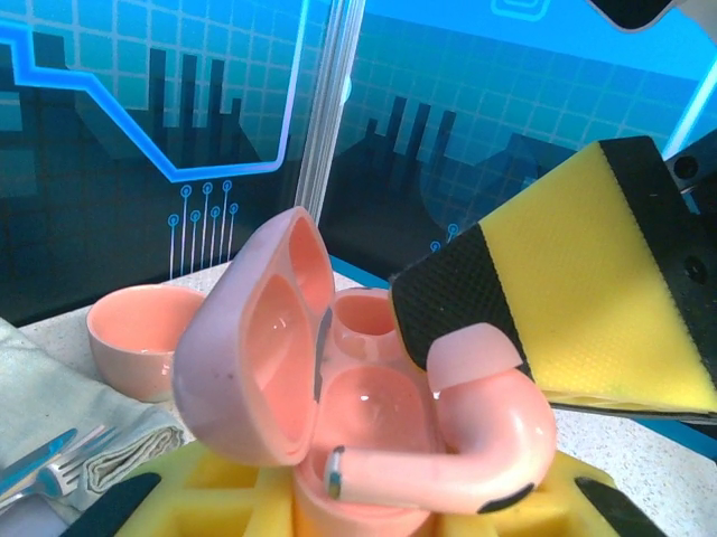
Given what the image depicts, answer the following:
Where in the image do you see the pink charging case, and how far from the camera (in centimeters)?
[364, 337], 8.5 centimeters

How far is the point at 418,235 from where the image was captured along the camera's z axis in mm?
734

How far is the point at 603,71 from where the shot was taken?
547mm

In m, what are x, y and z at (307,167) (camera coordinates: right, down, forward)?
(-0.090, -0.179, 0.775)

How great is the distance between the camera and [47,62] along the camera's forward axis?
0.396m

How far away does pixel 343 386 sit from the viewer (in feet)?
0.237

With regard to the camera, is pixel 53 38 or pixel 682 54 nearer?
pixel 53 38

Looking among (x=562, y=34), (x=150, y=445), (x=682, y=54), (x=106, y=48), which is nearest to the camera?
(x=150, y=445)

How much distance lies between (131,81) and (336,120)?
0.349 meters

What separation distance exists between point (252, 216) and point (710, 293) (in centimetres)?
69.1

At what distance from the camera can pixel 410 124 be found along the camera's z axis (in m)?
0.693

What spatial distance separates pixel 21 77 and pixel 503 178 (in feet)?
1.890

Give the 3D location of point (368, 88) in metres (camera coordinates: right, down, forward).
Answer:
(0.016, -0.294, 0.713)

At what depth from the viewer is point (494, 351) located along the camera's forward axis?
67mm

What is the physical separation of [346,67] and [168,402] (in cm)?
56.8

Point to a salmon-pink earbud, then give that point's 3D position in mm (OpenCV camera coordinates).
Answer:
[471,430], at (15, 21, 57)

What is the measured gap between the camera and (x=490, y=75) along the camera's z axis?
61.6 centimetres

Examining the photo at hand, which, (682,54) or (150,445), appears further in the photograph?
(682,54)

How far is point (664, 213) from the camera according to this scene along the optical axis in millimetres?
85
